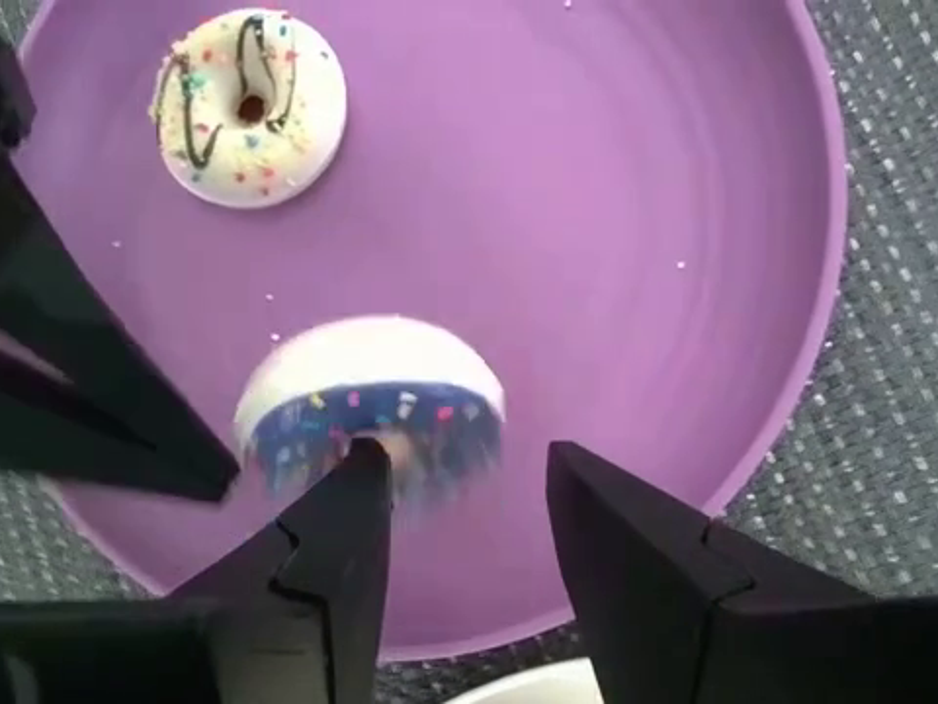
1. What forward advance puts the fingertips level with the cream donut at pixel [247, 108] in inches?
3
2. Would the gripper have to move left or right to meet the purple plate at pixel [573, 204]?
right
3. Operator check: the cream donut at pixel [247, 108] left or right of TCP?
left
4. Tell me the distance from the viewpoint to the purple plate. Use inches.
6
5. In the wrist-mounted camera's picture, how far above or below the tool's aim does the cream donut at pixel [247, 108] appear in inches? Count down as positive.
-2
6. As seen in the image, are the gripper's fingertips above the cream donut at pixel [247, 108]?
no
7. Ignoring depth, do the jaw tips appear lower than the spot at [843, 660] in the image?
no
